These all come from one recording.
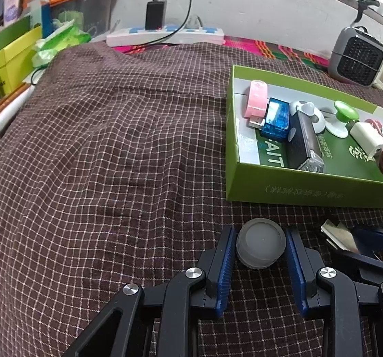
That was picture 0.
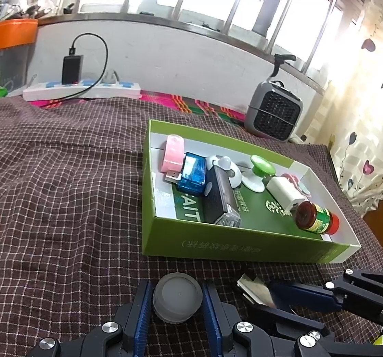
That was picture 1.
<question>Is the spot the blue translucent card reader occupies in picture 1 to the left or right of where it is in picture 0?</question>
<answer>left</answer>
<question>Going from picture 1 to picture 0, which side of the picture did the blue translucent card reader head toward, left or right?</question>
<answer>right</answer>
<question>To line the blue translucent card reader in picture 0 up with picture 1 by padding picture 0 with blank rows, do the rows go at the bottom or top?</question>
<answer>top</answer>
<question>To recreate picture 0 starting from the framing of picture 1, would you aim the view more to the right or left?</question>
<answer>left</answer>
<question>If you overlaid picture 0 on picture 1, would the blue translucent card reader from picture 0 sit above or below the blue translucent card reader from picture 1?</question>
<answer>above</answer>
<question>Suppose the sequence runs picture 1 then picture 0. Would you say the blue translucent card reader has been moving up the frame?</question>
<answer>yes</answer>
